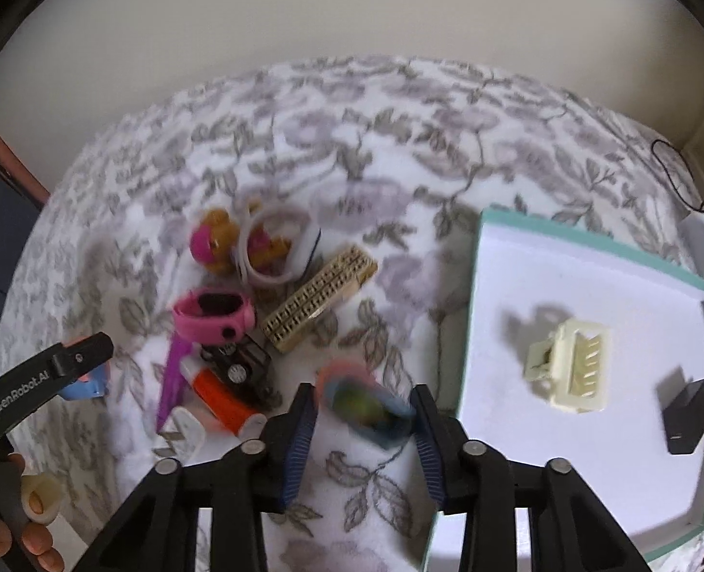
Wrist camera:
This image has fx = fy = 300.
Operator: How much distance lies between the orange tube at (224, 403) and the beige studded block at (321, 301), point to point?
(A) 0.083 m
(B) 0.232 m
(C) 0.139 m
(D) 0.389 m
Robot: A
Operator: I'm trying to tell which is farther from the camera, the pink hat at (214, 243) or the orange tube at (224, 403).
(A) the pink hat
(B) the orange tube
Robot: A
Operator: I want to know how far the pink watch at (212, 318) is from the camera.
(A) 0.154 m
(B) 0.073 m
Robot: A
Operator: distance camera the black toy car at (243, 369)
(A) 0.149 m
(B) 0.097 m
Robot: A
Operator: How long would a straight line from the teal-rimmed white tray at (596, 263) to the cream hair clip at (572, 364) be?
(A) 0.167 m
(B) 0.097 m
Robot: B
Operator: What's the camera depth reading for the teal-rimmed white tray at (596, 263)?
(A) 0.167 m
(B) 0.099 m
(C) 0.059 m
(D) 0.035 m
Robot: A
